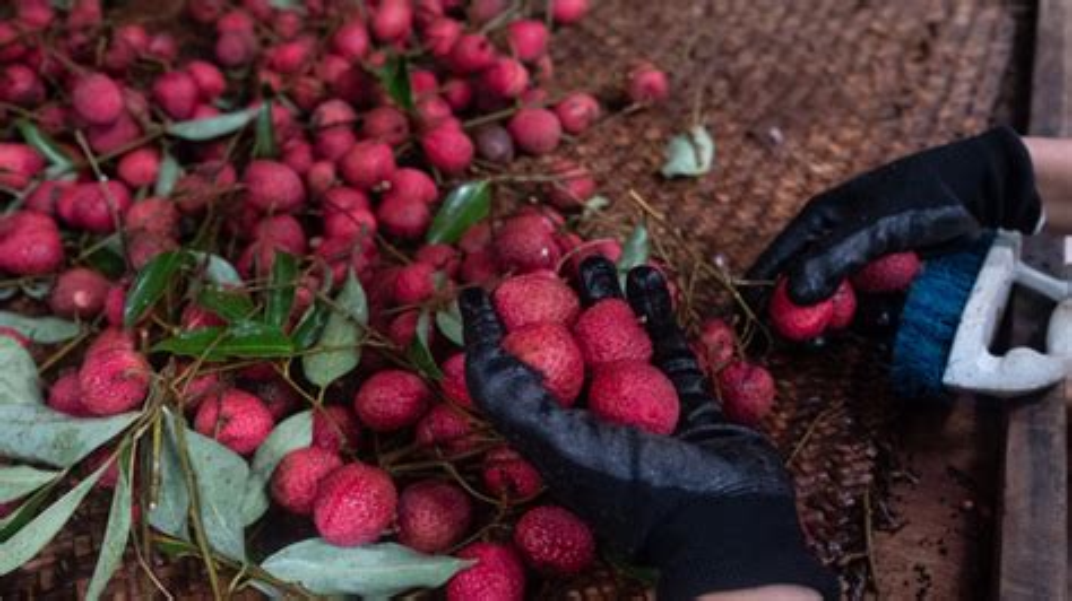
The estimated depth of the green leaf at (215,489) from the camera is 25 inches.
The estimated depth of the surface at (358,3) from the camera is 37 inches.
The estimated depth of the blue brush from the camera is 28 inches.
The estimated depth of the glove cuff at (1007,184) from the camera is 29 inches.
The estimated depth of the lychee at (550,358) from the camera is 24 inches.
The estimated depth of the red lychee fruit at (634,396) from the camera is 24 inches.
